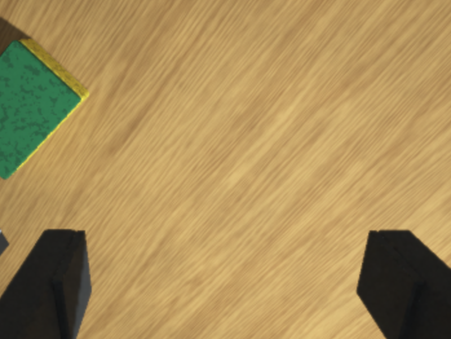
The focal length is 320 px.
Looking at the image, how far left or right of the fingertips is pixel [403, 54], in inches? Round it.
Best guess: 6 inches right.
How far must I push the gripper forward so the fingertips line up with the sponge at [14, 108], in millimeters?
Something like 146 millimeters.
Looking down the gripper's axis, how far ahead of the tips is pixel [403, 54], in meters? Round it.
Roughly 0.17 meters ahead of the tips.
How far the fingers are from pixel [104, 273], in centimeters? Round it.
Around 25 centimeters to pixel [104, 273].
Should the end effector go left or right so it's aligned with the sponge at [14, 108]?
Left!
